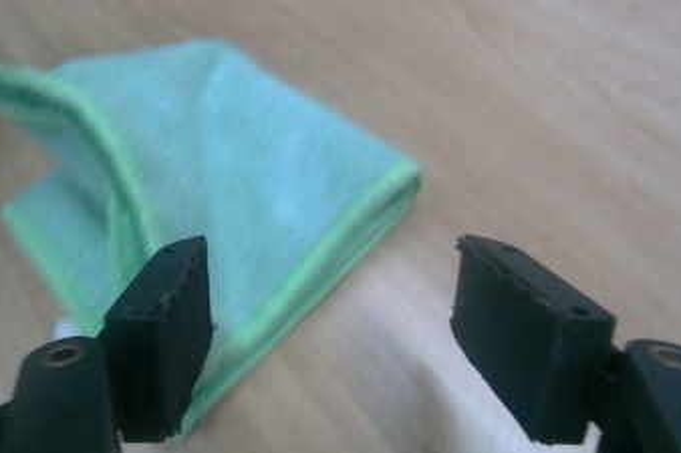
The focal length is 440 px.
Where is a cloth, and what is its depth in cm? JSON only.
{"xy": [232, 170], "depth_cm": 17.8}
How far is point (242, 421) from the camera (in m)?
0.140
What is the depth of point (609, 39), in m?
0.197
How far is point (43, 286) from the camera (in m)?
0.178
